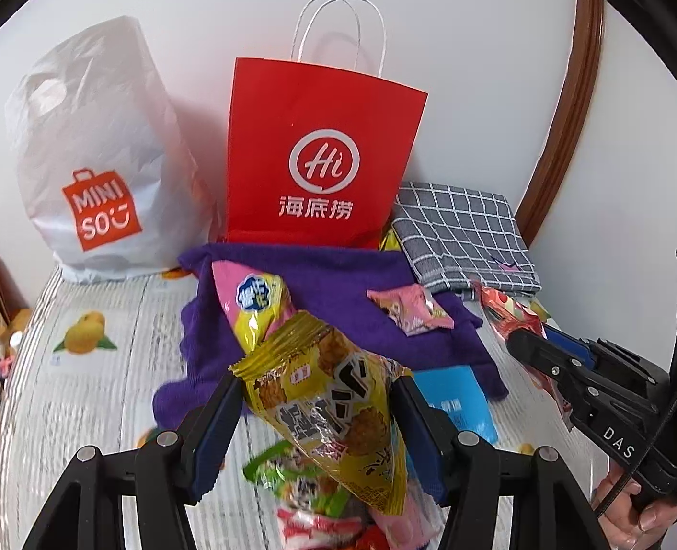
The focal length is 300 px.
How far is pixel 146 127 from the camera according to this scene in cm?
21.5

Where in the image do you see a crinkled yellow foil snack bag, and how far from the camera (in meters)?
(337, 404), 0.085 meters

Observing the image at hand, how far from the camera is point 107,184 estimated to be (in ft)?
0.754

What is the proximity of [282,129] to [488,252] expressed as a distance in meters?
0.416

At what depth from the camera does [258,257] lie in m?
0.378

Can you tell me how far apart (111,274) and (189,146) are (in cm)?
22.1

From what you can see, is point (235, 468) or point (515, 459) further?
point (235, 468)

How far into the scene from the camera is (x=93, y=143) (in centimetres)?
18.8

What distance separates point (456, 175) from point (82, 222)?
25.25 inches

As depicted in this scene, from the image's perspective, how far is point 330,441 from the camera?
0.084m

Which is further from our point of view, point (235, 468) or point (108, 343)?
point (108, 343)

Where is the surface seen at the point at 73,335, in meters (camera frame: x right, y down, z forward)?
(-0.304, 0.061, 0.230)

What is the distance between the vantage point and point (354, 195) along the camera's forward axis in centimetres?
37.6

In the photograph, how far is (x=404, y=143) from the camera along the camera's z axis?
344 mm

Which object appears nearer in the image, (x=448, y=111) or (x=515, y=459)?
(x=515, y=459)

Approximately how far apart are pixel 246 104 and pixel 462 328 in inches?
14.67

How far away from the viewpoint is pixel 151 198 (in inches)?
10.38

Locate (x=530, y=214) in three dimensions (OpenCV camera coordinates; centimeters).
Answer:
(50.0, -16.8, 64.0)

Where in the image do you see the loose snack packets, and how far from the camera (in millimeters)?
(322, 514), 165 millimeters
